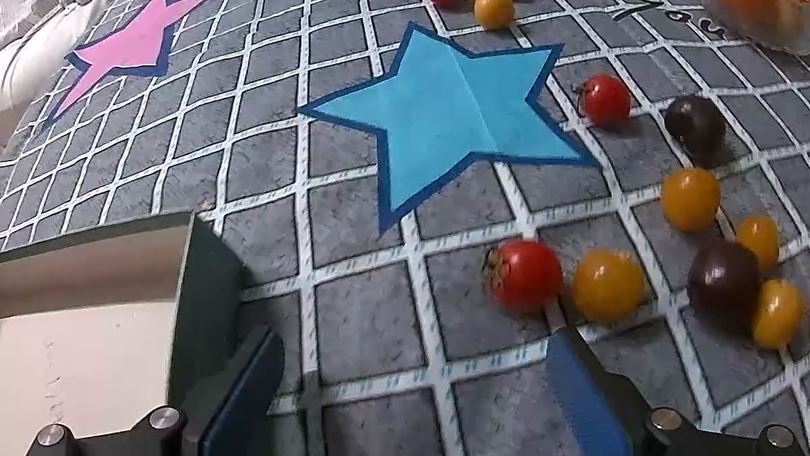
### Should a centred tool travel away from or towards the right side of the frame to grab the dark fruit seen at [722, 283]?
Towards.

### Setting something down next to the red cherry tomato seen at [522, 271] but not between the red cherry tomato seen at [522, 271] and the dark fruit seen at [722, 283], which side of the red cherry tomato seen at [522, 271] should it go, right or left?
Left.

